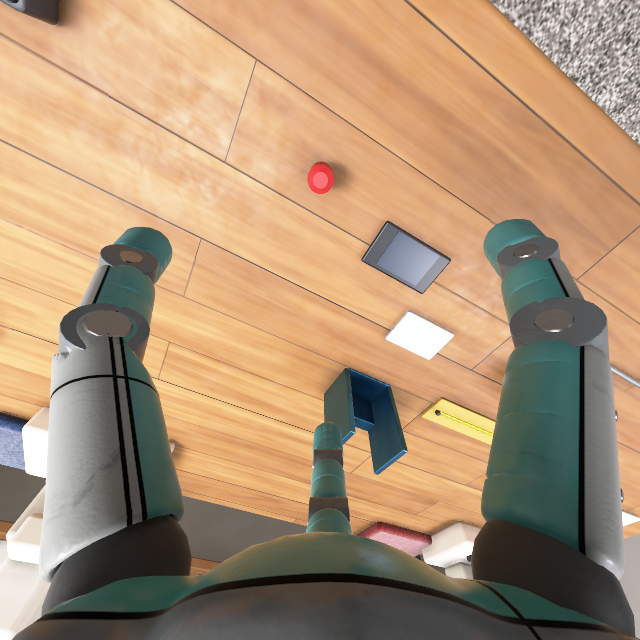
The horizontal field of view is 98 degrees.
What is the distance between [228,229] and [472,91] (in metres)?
0.40

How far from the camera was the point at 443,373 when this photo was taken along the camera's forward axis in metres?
0.65

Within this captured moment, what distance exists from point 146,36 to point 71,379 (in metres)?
0.49

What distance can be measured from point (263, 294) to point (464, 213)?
37.6 cm

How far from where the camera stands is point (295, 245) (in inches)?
19.05

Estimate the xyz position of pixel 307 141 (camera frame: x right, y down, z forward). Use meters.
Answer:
(-0.018, -0.257, 0.399)

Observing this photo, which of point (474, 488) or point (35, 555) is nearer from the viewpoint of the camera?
point (35, 555)

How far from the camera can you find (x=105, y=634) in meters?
0.03

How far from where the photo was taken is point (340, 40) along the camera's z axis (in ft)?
1.12

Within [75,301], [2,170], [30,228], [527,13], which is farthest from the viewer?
[527,13]

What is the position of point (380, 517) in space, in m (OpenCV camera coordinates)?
(0.232, 0.759, 1.067)

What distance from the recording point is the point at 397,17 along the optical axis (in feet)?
1.08

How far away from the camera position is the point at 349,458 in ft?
2.78

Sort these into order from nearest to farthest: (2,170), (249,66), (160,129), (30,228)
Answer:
(249,66) < (160,129) < (2,170) < (30,228)

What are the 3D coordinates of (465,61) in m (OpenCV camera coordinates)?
(0.183, -0.326, 0.350)

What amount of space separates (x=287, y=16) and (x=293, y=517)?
135.6cm

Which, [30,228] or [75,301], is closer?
[30,228]

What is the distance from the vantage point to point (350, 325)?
1.888 feet

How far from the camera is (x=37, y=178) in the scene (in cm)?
43.2

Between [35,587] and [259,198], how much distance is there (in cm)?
92.6

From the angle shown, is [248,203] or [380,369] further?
[380,369]

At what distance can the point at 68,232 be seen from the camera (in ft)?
1.57

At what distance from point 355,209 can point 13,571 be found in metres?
1.01
